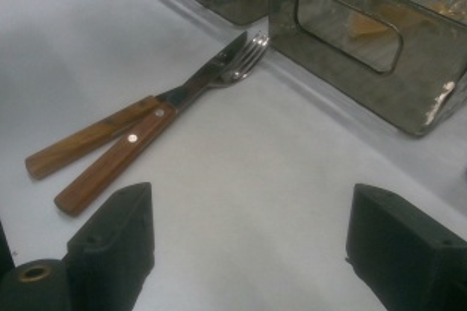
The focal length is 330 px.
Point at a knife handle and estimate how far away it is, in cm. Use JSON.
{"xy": [73, 147], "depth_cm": 21.8}
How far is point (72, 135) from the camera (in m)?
0.223
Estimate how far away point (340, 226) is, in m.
0.184
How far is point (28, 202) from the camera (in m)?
0.207
